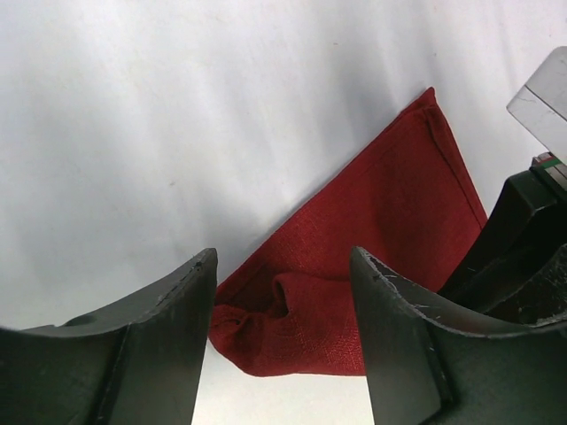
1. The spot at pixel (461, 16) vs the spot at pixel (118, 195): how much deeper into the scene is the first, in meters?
0.111
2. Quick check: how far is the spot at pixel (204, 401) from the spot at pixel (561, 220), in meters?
0.183
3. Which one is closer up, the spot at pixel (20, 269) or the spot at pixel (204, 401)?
spot at pixel (20, 269)
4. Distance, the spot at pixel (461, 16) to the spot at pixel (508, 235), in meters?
0.189
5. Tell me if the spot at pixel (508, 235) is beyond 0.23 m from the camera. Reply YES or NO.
NO
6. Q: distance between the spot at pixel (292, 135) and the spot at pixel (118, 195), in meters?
0.094
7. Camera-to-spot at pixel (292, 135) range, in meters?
0.191
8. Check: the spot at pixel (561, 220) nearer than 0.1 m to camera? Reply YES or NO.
NO
